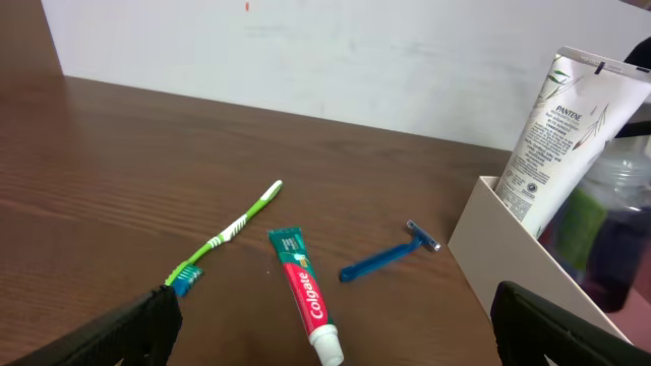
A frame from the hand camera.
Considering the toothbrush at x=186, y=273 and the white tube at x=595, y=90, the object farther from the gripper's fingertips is the white tube.
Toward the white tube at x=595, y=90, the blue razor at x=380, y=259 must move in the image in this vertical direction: up.
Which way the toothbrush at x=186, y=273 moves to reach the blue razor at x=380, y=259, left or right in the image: right.
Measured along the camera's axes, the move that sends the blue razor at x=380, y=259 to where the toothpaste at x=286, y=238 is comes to 9.3 cm left, 2.1 cm up and 0.2 cm back.
